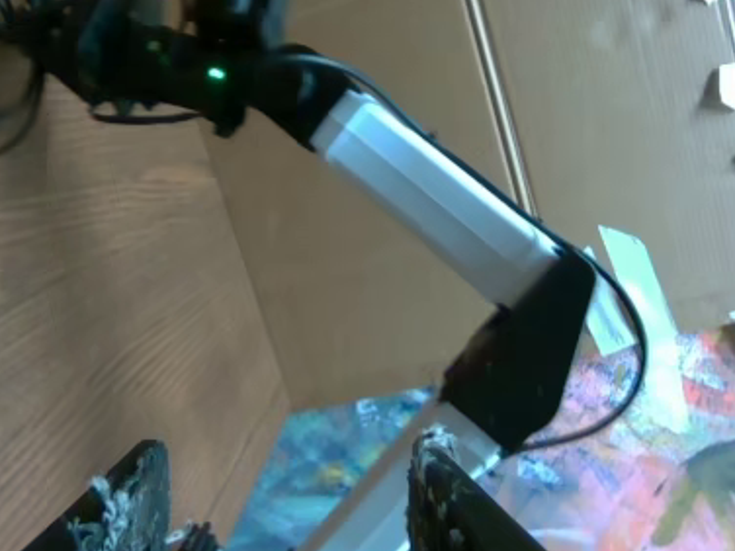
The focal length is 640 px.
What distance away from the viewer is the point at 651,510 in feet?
3.542

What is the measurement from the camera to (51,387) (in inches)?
19.54

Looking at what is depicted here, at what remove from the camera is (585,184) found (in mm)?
945

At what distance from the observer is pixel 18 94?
539mm

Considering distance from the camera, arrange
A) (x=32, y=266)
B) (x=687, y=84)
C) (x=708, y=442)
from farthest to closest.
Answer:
(x=708, y=442)
(x=687, y=84)
(x=32, y=266)

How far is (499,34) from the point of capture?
90.2 centimetres

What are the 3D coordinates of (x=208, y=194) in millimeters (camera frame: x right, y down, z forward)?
(-242, -123, 939)

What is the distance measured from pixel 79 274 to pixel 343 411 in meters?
0.614

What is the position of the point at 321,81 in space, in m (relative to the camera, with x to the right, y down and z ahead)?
(-0.032, -0.135, 0.434)

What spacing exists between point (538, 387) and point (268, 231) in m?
0.663

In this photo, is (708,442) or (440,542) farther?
(708,442)

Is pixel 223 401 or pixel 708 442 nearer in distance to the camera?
pixel 223 401

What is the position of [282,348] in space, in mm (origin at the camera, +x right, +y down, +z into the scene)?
(-144, 121, 1056)

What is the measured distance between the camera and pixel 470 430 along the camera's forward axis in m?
0.419

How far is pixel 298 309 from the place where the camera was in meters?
1.035

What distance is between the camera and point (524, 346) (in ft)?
1.356

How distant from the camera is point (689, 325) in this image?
0.987m

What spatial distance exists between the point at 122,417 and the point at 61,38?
340 millimetres

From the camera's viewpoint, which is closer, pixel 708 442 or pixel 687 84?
pixel 687 84

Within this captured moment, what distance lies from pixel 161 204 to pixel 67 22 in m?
0.332

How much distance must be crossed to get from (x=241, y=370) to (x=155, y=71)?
0.524m

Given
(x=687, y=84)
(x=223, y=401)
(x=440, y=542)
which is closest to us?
(x=440, y=542)

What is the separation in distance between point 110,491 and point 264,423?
890mm
